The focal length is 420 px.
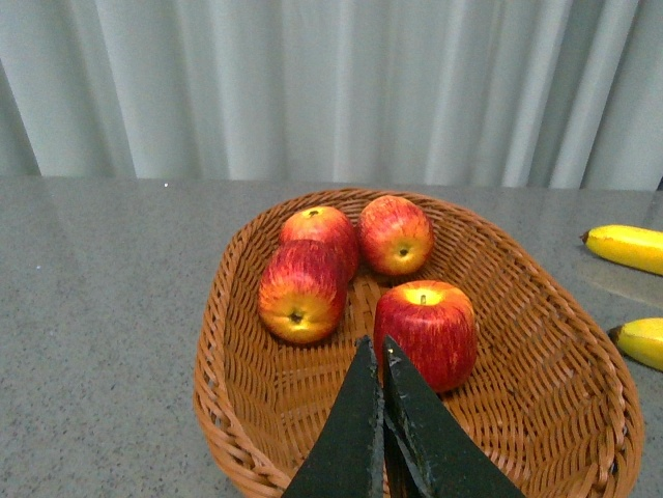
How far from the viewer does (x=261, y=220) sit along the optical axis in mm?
373

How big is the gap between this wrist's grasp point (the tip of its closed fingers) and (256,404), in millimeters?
158

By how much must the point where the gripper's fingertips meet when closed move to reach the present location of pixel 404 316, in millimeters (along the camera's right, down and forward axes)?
(34, 15, 141)

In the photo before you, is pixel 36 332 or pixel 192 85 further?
pixel 192 85

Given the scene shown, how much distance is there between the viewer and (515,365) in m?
0.282

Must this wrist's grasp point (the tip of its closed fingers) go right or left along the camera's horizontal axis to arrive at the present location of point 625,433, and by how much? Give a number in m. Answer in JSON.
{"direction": "right", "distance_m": 0.126}

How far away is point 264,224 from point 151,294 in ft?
0.412

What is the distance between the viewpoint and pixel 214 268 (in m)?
0.424

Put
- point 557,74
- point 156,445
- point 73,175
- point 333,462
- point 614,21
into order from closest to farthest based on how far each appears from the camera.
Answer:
1. point 333,462
2. point 156,445
3. point 614,21
4. point 557,74
5. point 73,175

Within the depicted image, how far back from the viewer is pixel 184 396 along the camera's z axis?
28.3 centimetres

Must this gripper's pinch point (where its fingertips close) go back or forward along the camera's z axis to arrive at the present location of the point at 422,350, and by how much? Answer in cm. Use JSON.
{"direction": "forward", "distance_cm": 13.7}

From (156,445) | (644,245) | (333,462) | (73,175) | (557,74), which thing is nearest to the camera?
(333,462)

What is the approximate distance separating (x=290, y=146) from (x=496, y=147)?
12.50 inches

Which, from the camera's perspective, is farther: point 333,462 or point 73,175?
point 73,175

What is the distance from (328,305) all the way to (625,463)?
0.575 ft

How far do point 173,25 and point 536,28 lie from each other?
1.596 feet

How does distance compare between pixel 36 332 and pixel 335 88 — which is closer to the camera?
pixel 36 332

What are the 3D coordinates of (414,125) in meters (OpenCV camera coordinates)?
(0.124, -0.193, 0.614)

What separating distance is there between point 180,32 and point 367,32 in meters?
0.261

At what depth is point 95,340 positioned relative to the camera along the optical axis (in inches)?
12.97

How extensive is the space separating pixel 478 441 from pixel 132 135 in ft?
1.962

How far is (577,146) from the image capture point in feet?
1.973

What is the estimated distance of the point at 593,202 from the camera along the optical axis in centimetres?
58.5

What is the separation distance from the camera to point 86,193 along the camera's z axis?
589 mm

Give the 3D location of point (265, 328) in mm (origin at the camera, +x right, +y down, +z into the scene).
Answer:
(-49, 55, 309)

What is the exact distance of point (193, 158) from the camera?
0.665 meters

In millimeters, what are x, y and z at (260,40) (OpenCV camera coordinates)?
(-96, -290, 558)
